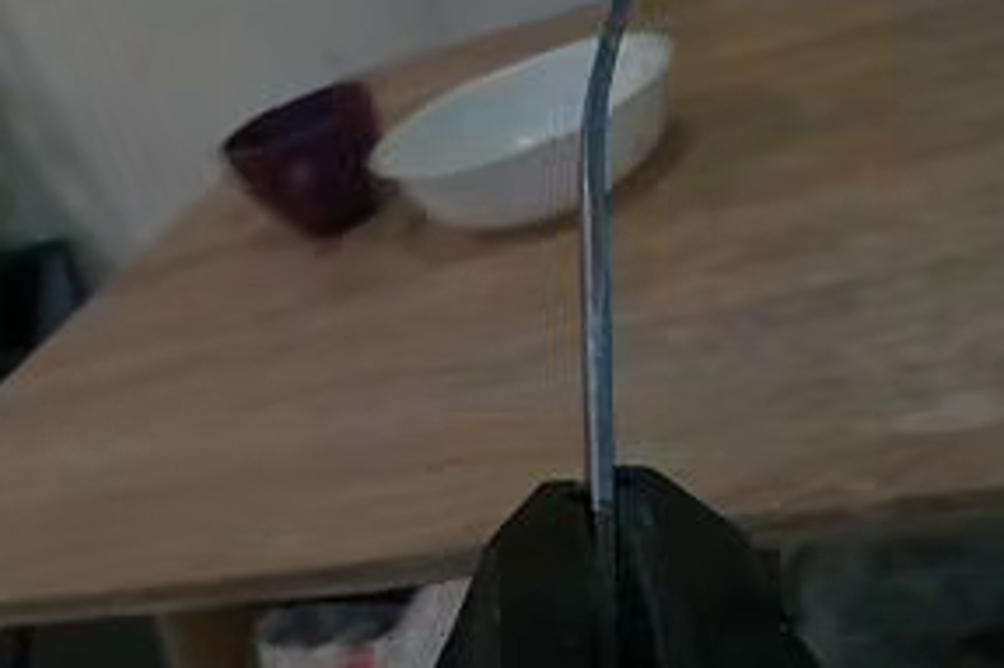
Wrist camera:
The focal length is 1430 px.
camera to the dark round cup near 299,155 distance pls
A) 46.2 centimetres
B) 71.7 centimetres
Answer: B
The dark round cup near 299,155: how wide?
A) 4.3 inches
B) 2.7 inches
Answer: B
